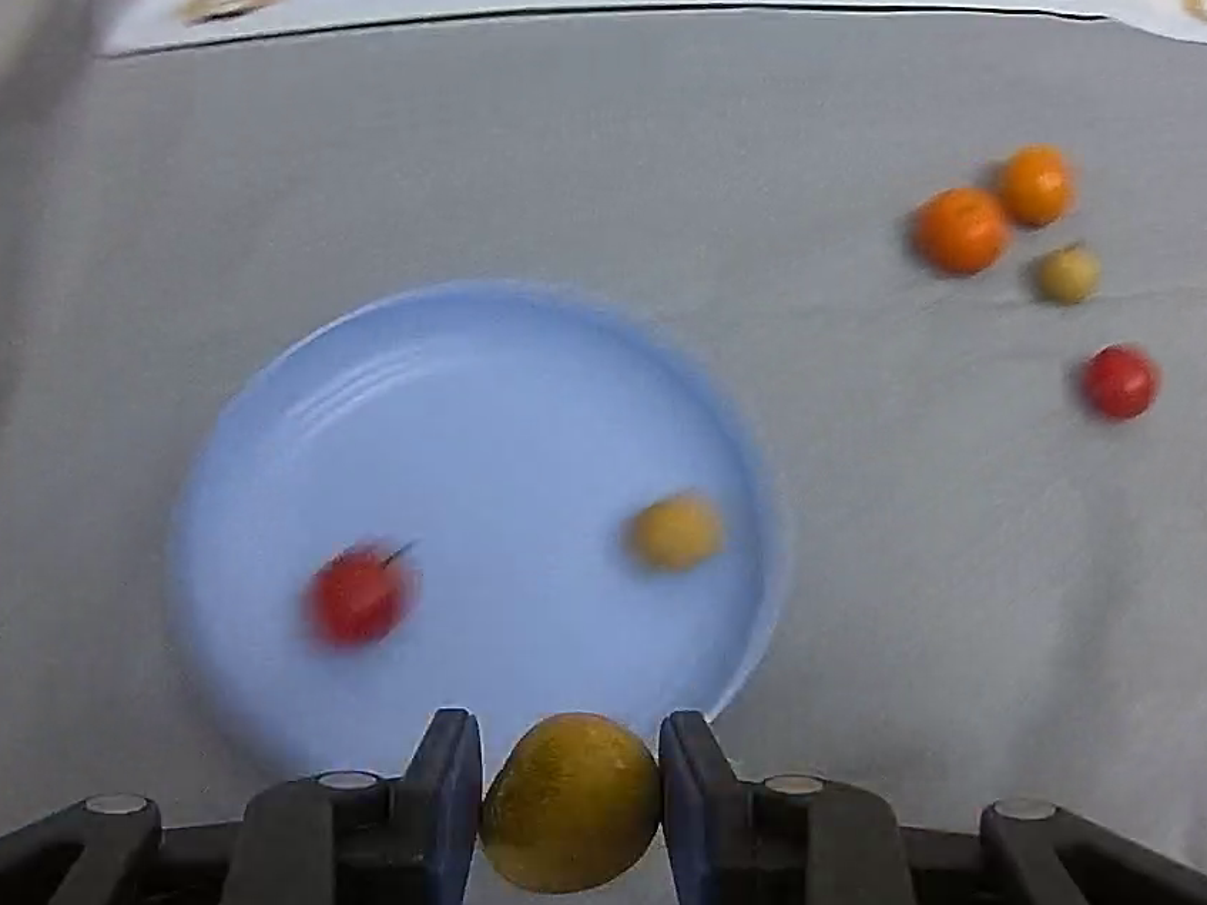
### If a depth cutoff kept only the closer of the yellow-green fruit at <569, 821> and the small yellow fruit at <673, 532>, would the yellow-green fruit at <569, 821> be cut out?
no

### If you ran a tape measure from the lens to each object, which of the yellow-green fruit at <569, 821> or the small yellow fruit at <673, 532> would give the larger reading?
the small yellow fruit

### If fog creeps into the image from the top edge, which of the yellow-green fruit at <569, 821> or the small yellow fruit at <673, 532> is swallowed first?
the small yellow fruit

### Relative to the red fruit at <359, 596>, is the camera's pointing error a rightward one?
yes

